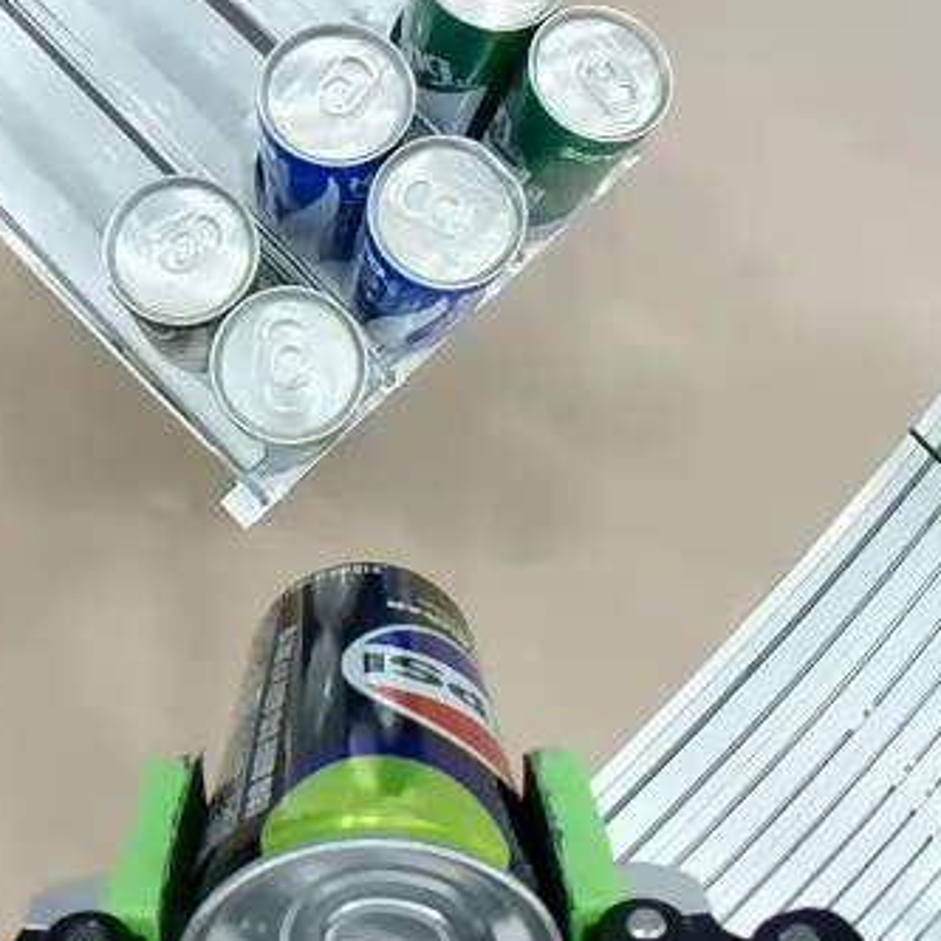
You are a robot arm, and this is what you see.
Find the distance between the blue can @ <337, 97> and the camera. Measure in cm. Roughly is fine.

~32 cm

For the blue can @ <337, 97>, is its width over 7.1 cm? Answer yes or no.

no

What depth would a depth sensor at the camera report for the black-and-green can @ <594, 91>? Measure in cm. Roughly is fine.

~32 cm

